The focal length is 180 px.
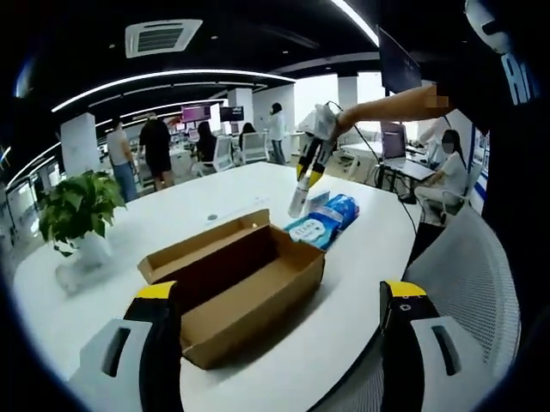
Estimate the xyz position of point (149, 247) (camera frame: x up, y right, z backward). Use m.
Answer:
(-0.137, -0.427, -0.460)

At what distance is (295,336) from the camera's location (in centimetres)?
24.9

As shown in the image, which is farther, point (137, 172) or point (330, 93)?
point (330, 93)

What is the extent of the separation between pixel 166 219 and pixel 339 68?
18.582 feet

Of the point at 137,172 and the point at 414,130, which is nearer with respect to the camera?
the point at 137,172

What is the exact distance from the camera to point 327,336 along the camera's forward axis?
24.3 centimetres

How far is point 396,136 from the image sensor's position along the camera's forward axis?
2.972ft

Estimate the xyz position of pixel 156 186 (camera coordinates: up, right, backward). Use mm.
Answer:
(291, -1973, -2373)

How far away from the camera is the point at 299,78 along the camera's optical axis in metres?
5.081

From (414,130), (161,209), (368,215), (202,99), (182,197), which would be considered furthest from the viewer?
(202,99)

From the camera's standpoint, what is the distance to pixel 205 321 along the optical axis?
26.8cm

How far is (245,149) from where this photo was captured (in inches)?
119.12

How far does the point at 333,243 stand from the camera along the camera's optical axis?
48.0 centimetres

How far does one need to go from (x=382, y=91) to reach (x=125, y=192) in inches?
234.15

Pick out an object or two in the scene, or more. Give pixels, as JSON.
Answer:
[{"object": "plant", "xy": [77, 210]}]

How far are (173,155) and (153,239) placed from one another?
9.075 ft

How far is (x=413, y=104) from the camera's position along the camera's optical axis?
26.1cm

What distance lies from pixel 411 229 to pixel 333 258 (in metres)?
0.326
